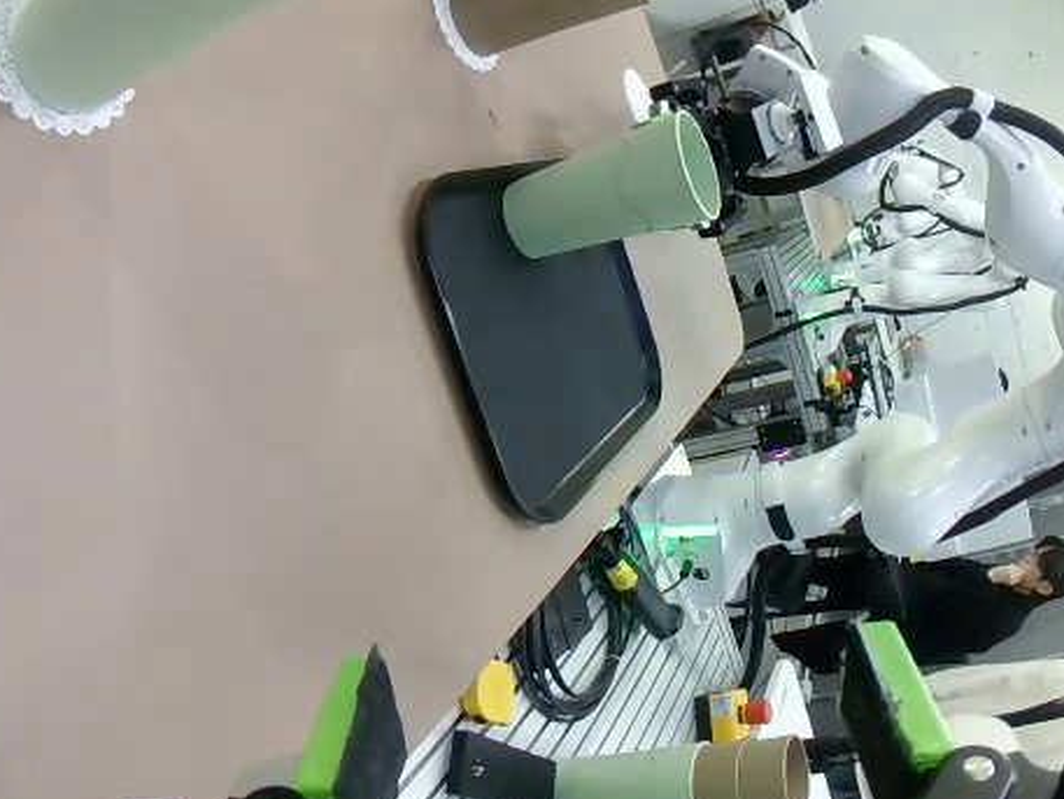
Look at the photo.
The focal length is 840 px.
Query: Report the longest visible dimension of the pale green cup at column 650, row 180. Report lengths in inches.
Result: 6.6
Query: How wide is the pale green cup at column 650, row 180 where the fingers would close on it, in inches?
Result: 2.8
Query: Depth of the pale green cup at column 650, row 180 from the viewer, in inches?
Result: 23.5
